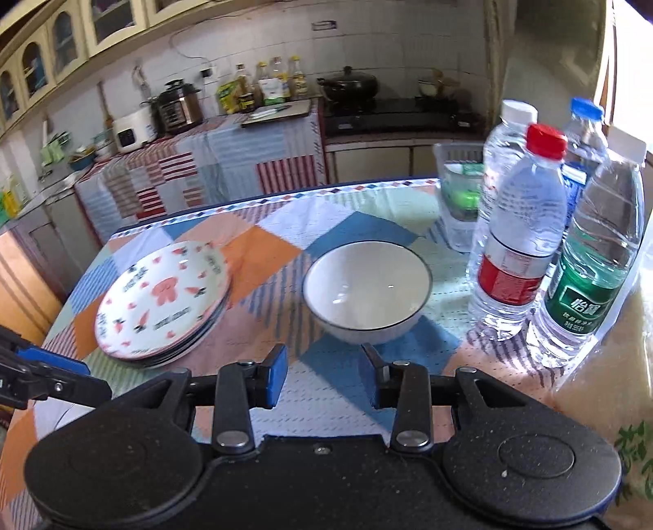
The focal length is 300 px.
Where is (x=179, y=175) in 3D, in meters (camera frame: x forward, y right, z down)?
(1.219, -0.650, -0.493)

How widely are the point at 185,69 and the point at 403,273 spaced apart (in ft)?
5.47

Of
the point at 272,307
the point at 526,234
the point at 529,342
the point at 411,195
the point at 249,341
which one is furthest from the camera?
the point at 411,195

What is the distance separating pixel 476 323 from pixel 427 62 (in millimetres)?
1552

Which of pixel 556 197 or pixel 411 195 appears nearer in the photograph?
pixel 556 197

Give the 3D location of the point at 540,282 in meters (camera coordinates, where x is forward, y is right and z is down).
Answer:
(0.214, 0.189, 0.000)

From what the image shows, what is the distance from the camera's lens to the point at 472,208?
0.32 metres

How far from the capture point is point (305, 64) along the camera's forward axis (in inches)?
49.14

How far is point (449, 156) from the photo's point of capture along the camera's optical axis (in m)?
0.36

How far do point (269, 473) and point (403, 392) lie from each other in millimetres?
43

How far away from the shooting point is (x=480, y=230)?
10.80 inches

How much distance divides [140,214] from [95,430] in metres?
1.62

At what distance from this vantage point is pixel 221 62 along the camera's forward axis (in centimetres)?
121.3

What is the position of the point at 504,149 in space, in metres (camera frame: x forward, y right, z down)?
(0.210, 0.157, -0.116)

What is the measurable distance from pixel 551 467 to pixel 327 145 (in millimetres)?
1274

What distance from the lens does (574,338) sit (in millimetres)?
192

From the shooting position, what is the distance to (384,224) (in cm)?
44.5

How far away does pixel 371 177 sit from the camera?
1253mm

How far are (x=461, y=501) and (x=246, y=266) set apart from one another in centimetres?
41.0

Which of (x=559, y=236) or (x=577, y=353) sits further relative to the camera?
(x=577, y=353)

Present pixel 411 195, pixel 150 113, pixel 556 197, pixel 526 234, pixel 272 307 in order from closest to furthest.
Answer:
pixel 556 197
pixel 526 234
pixel 272 307
pixel 411 195
pixel 150 113

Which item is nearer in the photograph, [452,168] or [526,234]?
[526,234]

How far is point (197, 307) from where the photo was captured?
1.127 feet
